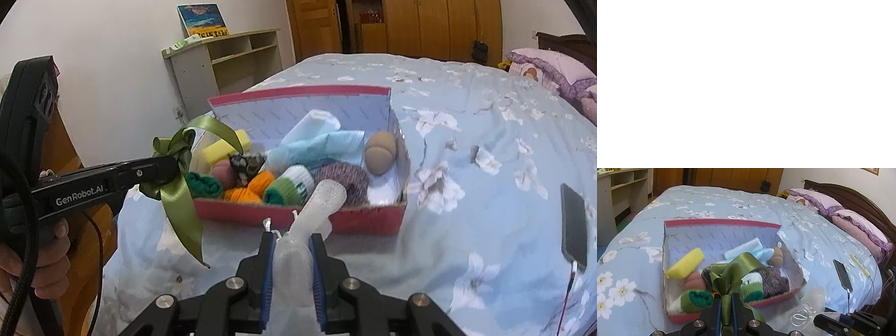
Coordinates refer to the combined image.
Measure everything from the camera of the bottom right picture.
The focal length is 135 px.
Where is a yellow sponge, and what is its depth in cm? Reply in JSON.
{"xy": [686, 267], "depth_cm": 22.2}
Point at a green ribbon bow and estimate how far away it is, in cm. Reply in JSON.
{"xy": [734, 273], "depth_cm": 13.1}
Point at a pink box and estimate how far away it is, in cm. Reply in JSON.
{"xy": [721, 223], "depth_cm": 27.4}
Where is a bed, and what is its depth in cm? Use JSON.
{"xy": [705, 203], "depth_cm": 67.3}
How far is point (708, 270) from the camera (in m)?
0.23
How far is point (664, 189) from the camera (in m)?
2.71
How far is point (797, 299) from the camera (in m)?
0.28
